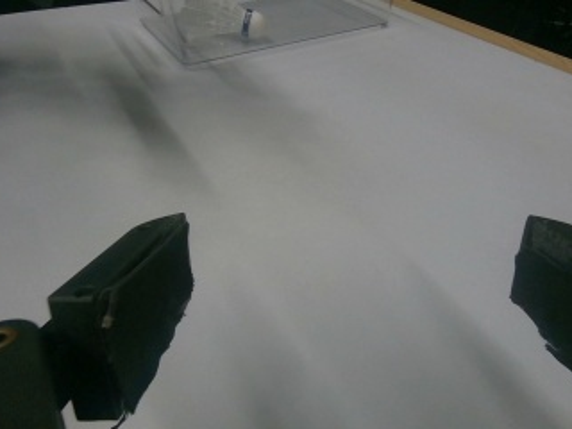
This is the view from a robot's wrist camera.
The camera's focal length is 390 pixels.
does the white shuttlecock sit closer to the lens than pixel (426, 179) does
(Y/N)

N

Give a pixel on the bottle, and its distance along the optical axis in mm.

Bottle not found

